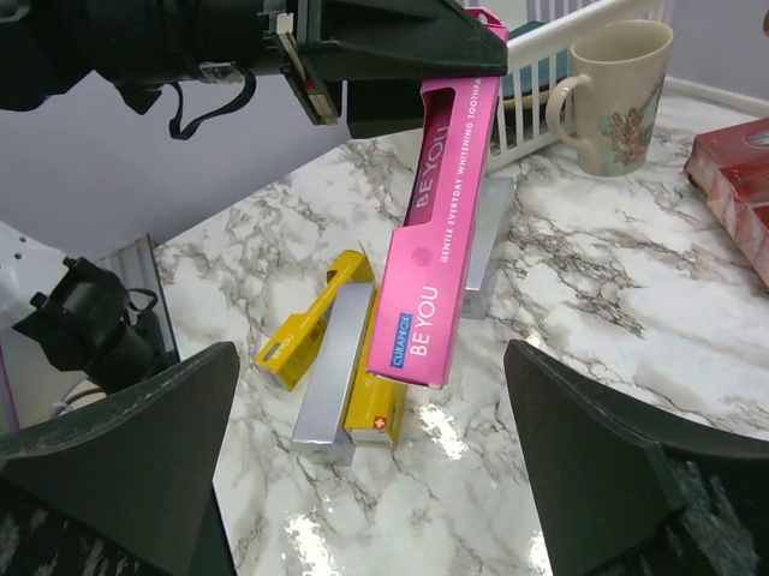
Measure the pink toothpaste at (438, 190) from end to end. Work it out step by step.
Actual span ≈ 13.0 cm
Opposite edges: (406, 381), (458, 80)
Span in pixels = √((458 − 406)² + (381 − 80)²) = 305 px
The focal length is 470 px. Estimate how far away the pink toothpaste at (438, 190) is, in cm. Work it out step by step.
Depth = focal length × actual span / span in pixels = 470 × 13.0 / 305 = 20.0 cm
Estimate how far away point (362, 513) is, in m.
0.363
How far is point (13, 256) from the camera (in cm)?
40.1
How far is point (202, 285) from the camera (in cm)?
61.8
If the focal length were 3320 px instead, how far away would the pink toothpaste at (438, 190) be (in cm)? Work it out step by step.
Depth = focal length × actual span / span in pixels = 3320 × 13.0 / 305 = 141.5 cm
